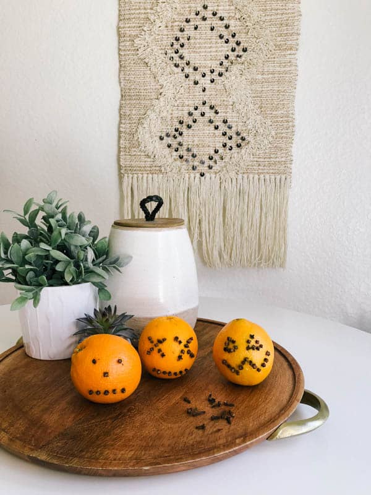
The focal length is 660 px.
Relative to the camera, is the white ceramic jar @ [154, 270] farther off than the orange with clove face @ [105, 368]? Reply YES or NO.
YES

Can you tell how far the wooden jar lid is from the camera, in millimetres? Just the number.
899

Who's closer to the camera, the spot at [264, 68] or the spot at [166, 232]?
spot at [166, 232]

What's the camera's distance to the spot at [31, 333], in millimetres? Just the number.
862

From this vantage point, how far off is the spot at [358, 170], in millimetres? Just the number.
1323

